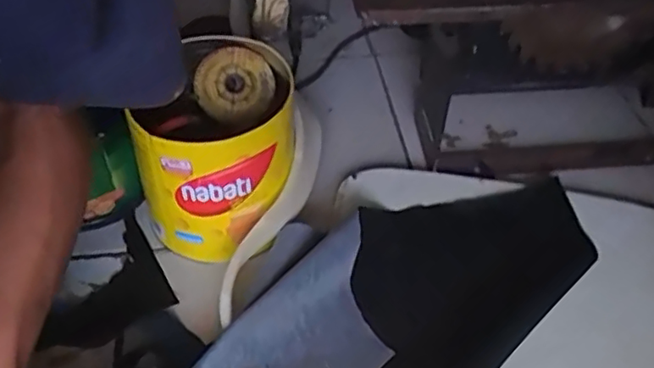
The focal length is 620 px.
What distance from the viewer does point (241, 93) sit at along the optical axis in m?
0.576

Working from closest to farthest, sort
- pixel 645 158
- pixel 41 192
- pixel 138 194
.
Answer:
pixel 41 192, pixel 138 194, pixel 645 158

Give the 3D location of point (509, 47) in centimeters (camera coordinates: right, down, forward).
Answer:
(17.9, -13.4, 61.3)

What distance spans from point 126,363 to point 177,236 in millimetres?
117

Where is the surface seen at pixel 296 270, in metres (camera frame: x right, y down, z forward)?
(-0.025, 0.073, 0.524)

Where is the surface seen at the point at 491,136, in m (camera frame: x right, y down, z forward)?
(0.186, -0.054, 0.704)

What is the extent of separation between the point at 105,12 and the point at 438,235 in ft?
1.323

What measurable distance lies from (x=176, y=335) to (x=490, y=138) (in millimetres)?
399

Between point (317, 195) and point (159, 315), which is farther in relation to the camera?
point (317, 195)

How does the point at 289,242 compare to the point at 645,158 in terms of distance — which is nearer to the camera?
the point at 289,242

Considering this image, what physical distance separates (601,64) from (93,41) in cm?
51.9

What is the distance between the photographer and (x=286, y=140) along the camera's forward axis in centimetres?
56.6

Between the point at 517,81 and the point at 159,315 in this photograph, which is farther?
the point at 517,81

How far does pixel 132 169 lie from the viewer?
0.613m

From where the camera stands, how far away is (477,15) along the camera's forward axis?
18.38 inches

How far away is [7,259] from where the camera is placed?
14.32 inches

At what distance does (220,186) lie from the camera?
51.7 cm

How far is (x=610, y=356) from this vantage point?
53.1cm

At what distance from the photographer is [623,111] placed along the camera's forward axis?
748 millimetres

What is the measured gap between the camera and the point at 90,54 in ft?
0.951

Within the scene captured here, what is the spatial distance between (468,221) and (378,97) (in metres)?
0.226

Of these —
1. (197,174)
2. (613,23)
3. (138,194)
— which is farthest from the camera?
(138,194)

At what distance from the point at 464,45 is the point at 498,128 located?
21.7cm
